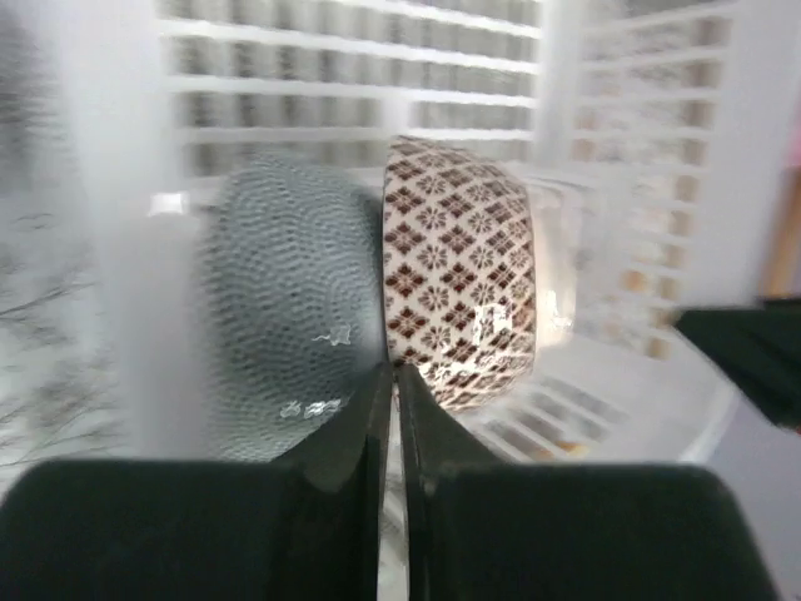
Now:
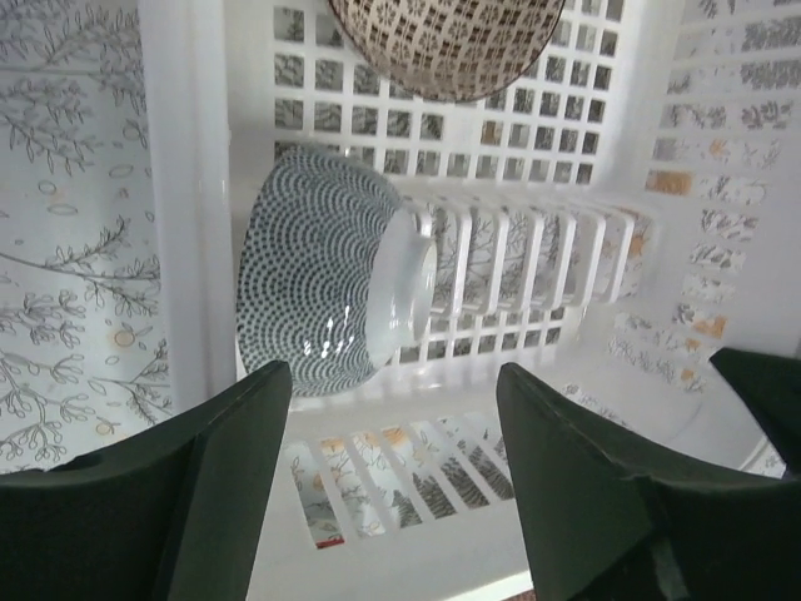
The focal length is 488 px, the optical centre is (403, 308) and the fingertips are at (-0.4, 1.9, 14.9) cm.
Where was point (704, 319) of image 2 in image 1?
[653, 283]
